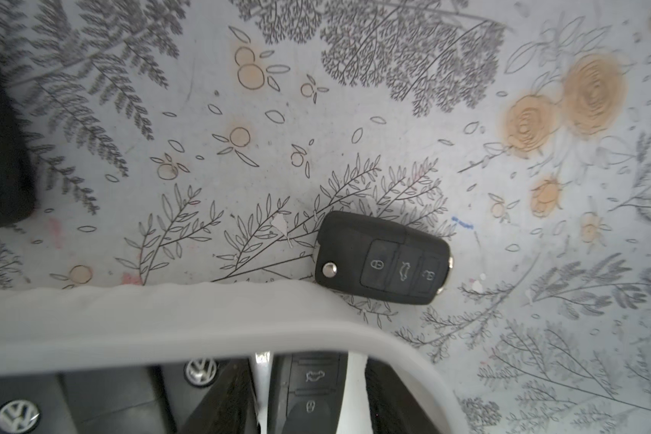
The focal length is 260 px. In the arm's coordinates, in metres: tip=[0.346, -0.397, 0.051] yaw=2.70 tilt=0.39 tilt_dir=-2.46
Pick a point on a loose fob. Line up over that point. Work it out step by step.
Loose fob: at (382, 259)
Spot straight below the gripper: (292, 321)
Error right in the image ≈ 0.038 m
Error up in the image ≈ 0.032 m
Image right, in the arm's axes = (cos(yaw), sin(yaw)) = (cos(2.70), sin(2.70)) = (-0.904, 0.427)
Image up, in the arm's axes = (-sin(yaw), cos(yaw)) = (-0.427, -0.904)
Move = error right × image right + error up × image up = 0.038 × (-0.904, 0.427) + 0.032 × (-0.427, -0.904) = (-0.048, -0.013) m
Target = tip + move = (0.346, -0.397) + (-0.048, -0.013) = (0.298, -0.410) m
Distance to move = √((-0.048)² + (-0.013)²) = 0.050 m
Lined up to begin with (within 0.02 m)? 0.050 ≥ 0.02, so no
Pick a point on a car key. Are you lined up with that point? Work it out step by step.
Car key: at (307, 404)
Spot straight below the gripper: (292, 321)
Error right in the image ≈ 0.005 m
Error up in the image ≈ -0.030 m
Image right, in the arm's axes = (cos(yaw), sin(yaw)) = (cos(2.70), sin(2.70)) = (-0.904, 0.427)
Image up, in the arm's axes = (-sin(yaw), cos(yaw)) = (-0.427, -0.904)
Move = error right × image right + error up × image up = 0.005 × (-0.904, 0.427) + (-0.030) × (-0.427, -0.904) = (0.008, 0.029) m
Target = tip + move = (0.346, -0.397) + (0.008, 0.029) = (0.354, -0.368) m
Distance to move = √(0.008² + 0.029²) = 0.030 m
Lined up (within 0.02 m)? 0.030 ≥ 0.02, so no
